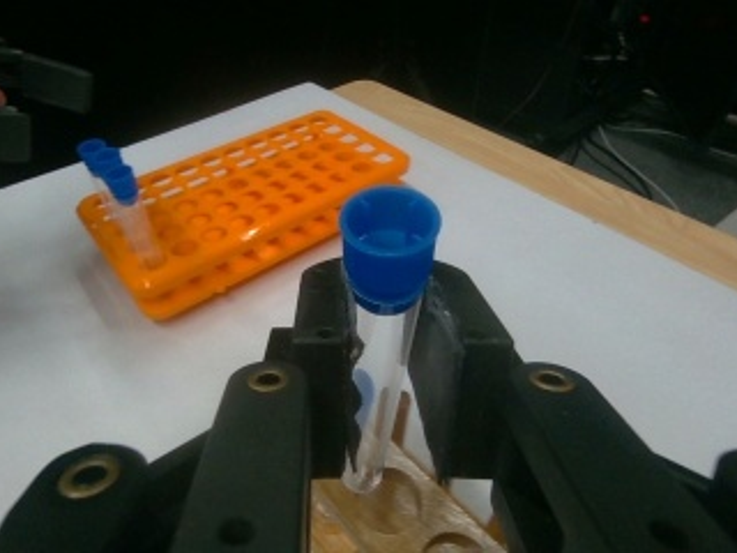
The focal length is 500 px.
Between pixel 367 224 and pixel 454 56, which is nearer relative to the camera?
pixel 367 224

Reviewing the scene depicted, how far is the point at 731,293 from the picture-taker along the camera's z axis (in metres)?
0.37

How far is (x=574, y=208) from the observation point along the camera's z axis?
0.48m

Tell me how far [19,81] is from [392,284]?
31.6cm

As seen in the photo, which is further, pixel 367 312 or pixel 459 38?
pixel 459 38

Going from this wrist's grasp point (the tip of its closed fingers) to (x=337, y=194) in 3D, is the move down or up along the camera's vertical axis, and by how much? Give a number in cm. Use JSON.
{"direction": "up", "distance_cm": 6.8}

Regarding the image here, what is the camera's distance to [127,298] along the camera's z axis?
359mm

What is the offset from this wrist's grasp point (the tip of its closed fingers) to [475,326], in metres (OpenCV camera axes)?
(0.015, 0.001, -0.038)

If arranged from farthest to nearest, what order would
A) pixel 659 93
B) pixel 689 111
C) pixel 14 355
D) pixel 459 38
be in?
pixel 659 93 > pixel 689 111 > pixel 459 38 > pixel 14 355

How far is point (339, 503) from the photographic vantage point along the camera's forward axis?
173mm

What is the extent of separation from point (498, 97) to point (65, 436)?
1.56m

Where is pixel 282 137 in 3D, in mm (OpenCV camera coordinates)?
(-78, -126, 448)

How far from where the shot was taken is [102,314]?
346mm

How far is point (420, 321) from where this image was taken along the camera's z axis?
0.292 feet

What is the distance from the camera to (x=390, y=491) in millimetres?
175

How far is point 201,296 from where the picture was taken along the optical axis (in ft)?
1.11

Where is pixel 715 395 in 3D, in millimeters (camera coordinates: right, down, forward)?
(205, 70, 312)

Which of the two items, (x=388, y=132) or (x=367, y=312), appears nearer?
(x=367, y=312)

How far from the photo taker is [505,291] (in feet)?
1.22

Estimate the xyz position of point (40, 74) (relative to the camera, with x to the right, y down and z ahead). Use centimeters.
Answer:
(-19.7, -12.1, 28.4)

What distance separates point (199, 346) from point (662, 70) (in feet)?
6.72

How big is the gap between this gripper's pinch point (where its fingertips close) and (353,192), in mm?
281

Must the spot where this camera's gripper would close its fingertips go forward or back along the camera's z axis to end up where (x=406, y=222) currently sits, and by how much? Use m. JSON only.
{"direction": "back", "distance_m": 0.041}

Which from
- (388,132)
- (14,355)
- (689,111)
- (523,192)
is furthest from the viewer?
(689,111)

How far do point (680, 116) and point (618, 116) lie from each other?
29.2 cm

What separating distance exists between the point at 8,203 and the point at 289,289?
29.9cm

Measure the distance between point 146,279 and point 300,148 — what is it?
0.599ft
